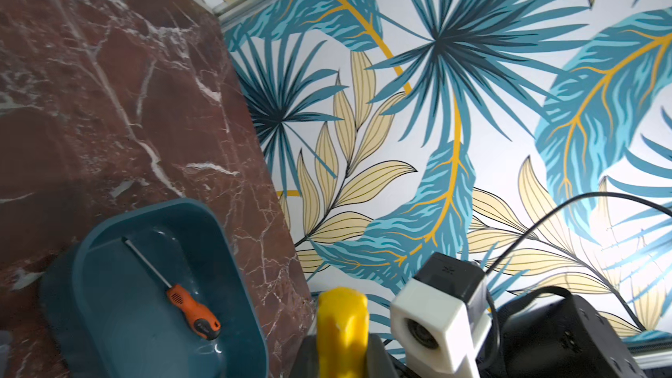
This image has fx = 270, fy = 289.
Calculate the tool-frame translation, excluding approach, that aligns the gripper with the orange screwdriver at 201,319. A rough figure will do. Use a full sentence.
Aligning the claw with the orange screwdriver at 201,319 in the gripper's frame takes 17 centimeters left and 18 centimeters down.

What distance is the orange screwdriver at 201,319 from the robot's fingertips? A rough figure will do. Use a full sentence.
From the fingertips, the distance to the orange screwdriver at 201,319 comes to 30 centimeters.

